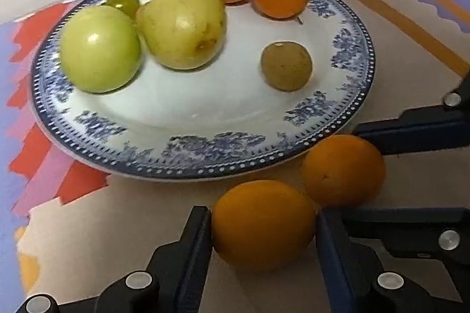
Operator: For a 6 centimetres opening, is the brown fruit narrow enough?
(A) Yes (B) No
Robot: (A)
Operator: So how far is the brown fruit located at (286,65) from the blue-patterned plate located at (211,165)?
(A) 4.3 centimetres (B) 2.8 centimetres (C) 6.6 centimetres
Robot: (C)
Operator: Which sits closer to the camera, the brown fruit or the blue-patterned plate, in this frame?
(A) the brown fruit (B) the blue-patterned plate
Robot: (B)
